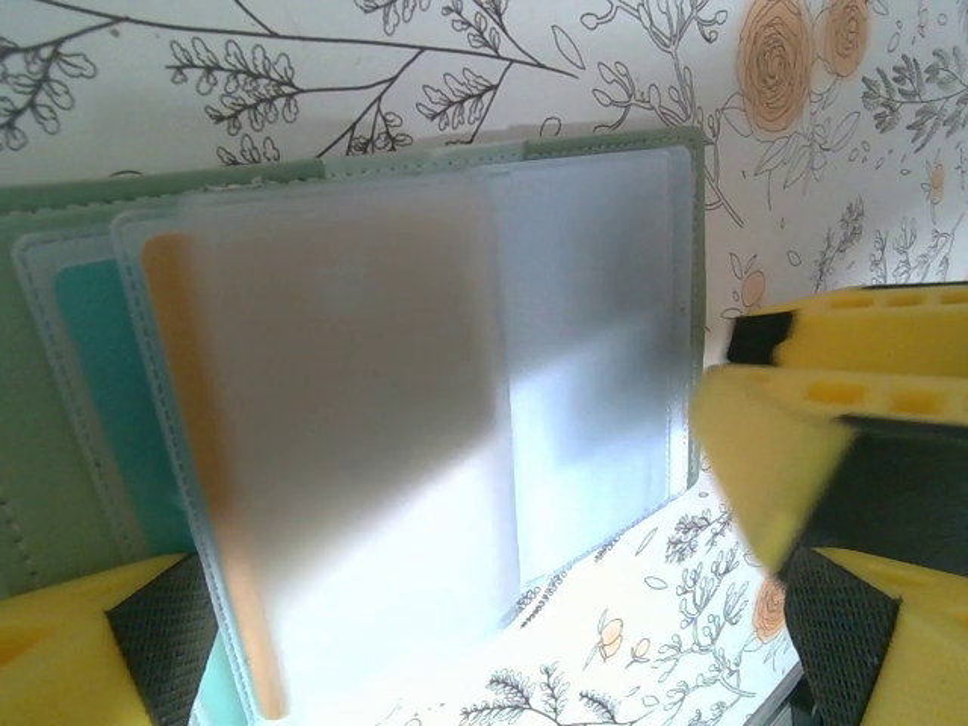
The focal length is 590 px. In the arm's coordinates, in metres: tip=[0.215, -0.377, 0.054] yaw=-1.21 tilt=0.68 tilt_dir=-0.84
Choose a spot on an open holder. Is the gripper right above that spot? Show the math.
Open holder: pixel (23, 454)
Spot straight below the gripper: (418, 518)
Gap right in the image ≈ -0.058 m
Gap up in the image ≈ 0.025 m
Image right, in the arm's axes = (cos(yaw), sin(yaw)) = (cos(-1.21), sin(-1.21)) = (0.353, -0.936)
Image up, in the arm's axes = (-sin(yaw), cos(yaw)) = (0.936, 0.353)
Move = gap right · image right + gap up · image up = -0.058 · (0.353, -0.936) + 0.025 · (0.936, 0.353) = (0.003, 0.063) m
Target = tip + move = (0.215, -0.377) + (0.003, 0.063) = (0.218, -0.314) m
Distance to move = √(0.003² + 0.063²) = 0.063 m
Lined up (within 0.02 m)? 0.063 ≥ 0.02, so no
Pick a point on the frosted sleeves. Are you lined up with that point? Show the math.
Frosted sleeves: pixel (348, 424)
Spot straight below the gripper: (418, 518)
Gap right in the image ≈ -0.013 m
Gap up in the image ≈ 0.022 m
Image right, in the arm's axes = (cos(yaw), sin(yaw)) = (cos(-1.21), sin(-1.21)) = (0.353, -0.936)
Image up, in the arm's axes = (-sin(yaw), cos(yaw)) = (0.936, 0.353)
Move = gap right · image right + gap up · image up = -0.013 · (0.353, -0.936) + 0.022 · (0.936, 0.353) = (0.016, 0.020) m
Target = tip + move = (0.215, -0.377) + (0.016, 0.020) = (0.231, -0.357) m
Distance to move = √(0.016² + 0.020²) = 0.026 m
Lined up (within 0.02 m)? 0.026 ≥ 0.02, so no
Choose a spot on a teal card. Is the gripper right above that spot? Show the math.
Teal card: pixel (83, 363)
Spot straight below the gripper: (418, 518)
Gap right in the image ≈ -0.049 m
Gap up in the image ≈ 0.037 m
Image right, in the arm's axes = (cos(yaw), sin(yaw)) = (cos(-1.21), sin(-1.21)) = (0.353, -0.936)
Image up, in the arm's axes = (-sin(yaw), cos(yaw)) = (0.936, 0.353)
Move = gap right · image right + gap up · image up = -0.049 · (0.353, -0.936) + 0.037 · (0.936, 0.353) = (0.017, 0.059) m
Target = tip + move = (0.215, -0.377) + (0.017, 0.059) = (0.232, -0.318) m
Distance to move = √(0.017² + 0.059²) = 0.061 m
Lined up (within 0.02 m)? 0.061 ≥ 0.02, so no
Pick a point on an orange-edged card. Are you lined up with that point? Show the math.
Orange-edged card: pixel (209, 439)
Spot straight below the gripper: (418, 518)
Gap right in the image ≈ -0.035 m
Gap up in the image ≈ 0.024 m
Image right, in the arm's axes = (cos(yaw), sin(yaw)) = (cos(-1.21), sin(-1.21)) = (0.353, -0.936)
Image up, in the arm's axes = (-sin(yaw), cos(yaw)) = (0.936, 0.353)
Move = gap right · image right + gap up · image up = -0.035 · (0.353, -0.936) + 0.024 · (0.936, 0.353) = (0.010, 0.041) m
Target = tip + move = (0.215, -0.377) + (0.010, 0.041) = (0.225, -0.336) m
Distance to move = √(0.010² + 0.041²) = 0.042 m
Lined up (within 0.02 m)? 0.042 ≥ 0.02, so no
